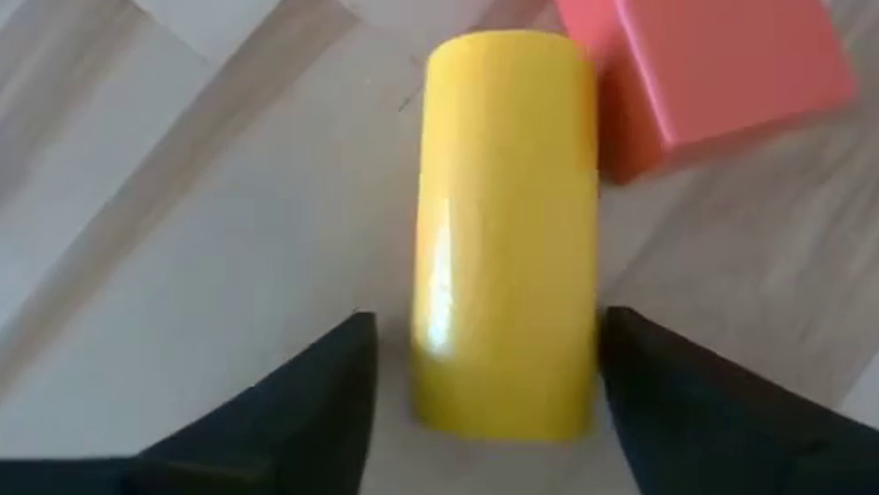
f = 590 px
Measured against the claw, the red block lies right.
